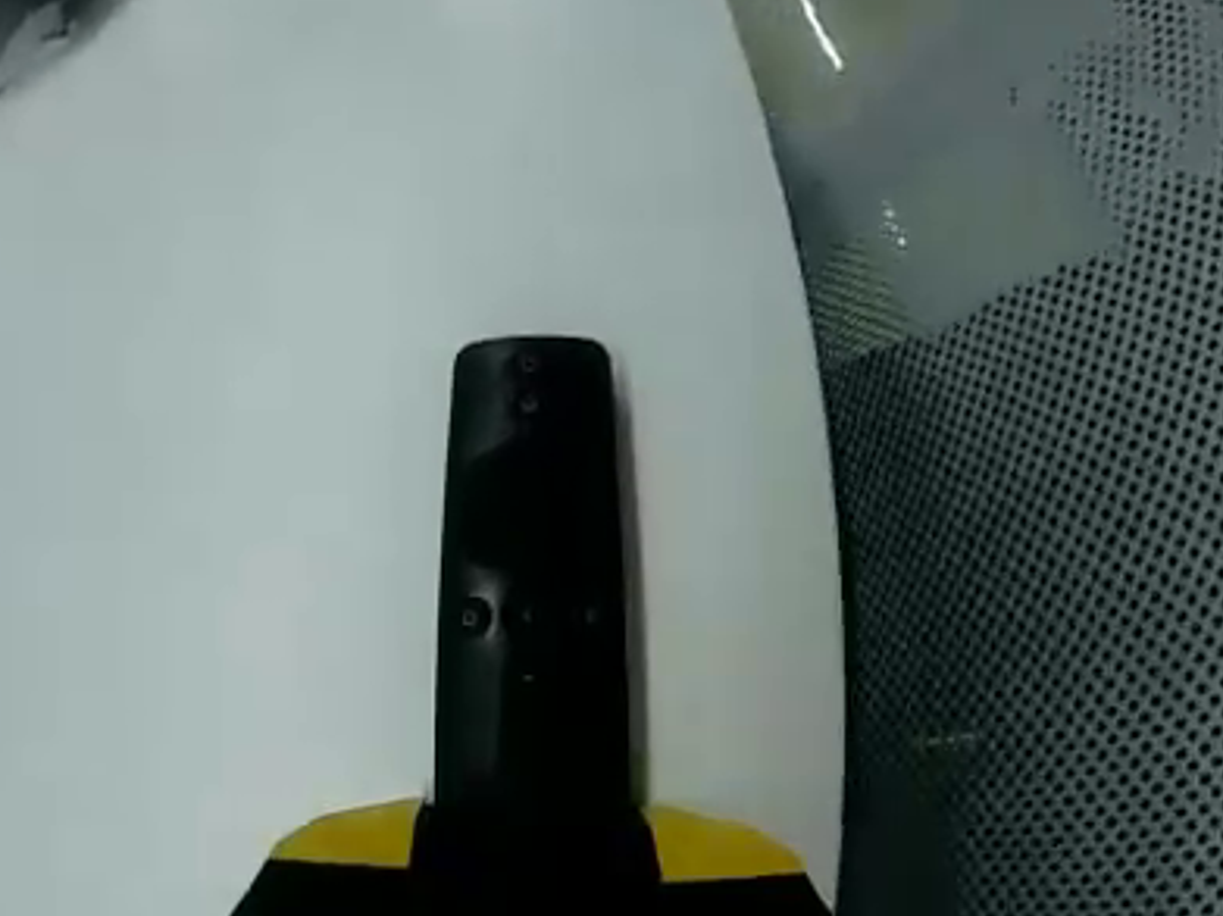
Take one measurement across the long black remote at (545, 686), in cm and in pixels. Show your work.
Physical size ≈ 3.4 cm
Edge pixels: (439, 686), (627, 686)
Size in pixels = 627 - 439 = 188 px
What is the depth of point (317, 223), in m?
0.196
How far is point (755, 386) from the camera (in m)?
0.163
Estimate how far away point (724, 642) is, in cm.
13.7
